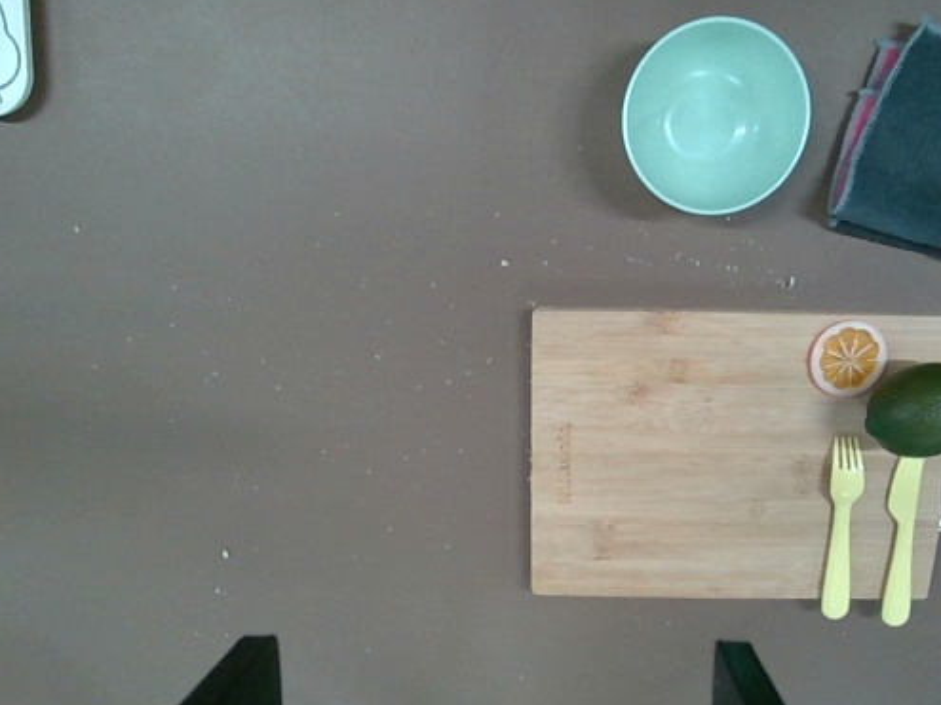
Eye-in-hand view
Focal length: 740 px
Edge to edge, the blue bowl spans 11.9 centimetres.
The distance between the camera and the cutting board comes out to 56.5 centimetres.
